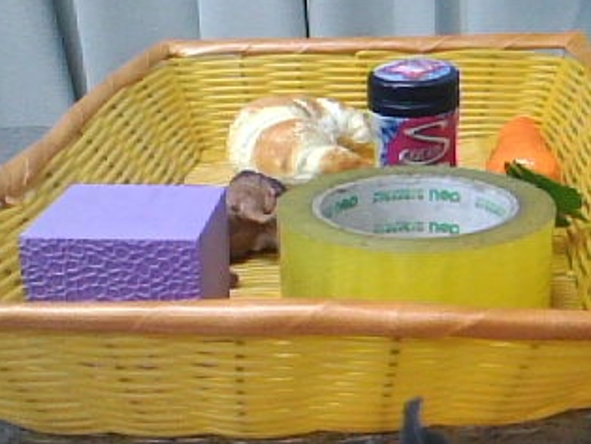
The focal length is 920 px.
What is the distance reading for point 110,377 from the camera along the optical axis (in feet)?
0.97

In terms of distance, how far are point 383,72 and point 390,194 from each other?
0.304 feet

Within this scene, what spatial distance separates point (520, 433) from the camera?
12.08 inches

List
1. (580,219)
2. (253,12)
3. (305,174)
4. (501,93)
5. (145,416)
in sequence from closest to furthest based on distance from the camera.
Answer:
1. (145,416)
2. (580,219)
3. (305,174)
4. (501,93)
5. (253,12)

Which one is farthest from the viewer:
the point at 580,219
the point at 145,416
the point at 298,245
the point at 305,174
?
the point at 305,174

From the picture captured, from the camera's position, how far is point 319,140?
510 millimetres

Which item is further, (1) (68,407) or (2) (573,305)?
(2) (573,305)

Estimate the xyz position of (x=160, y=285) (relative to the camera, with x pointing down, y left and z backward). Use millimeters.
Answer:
(22, 46, -323)

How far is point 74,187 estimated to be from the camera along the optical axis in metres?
0.37

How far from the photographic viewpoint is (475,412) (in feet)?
0.98

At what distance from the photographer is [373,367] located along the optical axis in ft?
0.91

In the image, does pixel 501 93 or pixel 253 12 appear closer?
pixel 501 93

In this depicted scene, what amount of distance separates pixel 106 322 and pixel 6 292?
4.94 inches

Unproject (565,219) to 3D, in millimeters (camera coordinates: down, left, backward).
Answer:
(-2, -129, -436)

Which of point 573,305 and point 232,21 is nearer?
point 573,305

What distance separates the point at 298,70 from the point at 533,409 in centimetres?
36.1

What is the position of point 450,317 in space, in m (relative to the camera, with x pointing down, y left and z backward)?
(0.027, -0.043, -0.256)

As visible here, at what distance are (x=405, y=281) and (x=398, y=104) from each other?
163 mm

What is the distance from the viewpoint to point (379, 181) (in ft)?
1.32

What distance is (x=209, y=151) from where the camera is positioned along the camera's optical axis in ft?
1.99

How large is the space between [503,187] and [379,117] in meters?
0.11

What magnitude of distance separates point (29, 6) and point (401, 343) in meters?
0.59

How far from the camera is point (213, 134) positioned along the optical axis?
61.6 centimetres
